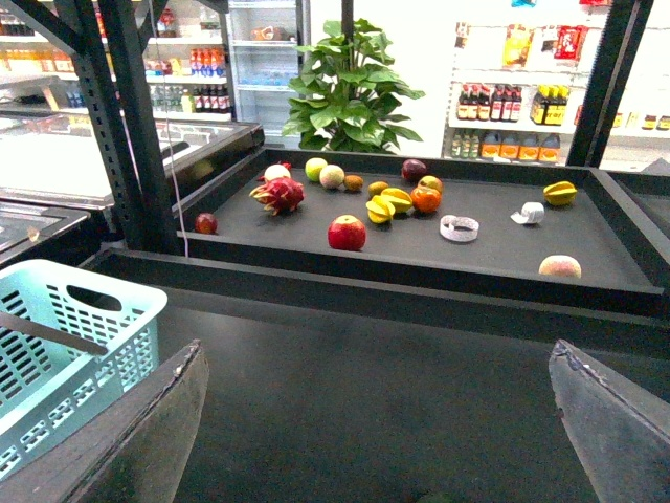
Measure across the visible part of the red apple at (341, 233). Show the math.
True span ≈ 9.2 cm
Endpoints: (328, 233), (365, 233)
Apparent span = 365 − 328 = 37 px
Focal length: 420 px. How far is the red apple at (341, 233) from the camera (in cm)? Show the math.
Depth = focal length × true span / apparent span = 420 × 9.2 / 37 = 104.4 cm
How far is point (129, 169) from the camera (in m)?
0.854
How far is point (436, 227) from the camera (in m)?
1.146
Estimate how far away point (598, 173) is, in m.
1.339
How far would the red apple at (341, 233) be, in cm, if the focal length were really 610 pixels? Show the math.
Depth = focal length × true span / apparent span = 610 × 9.2 / 37 = 151.7 cm
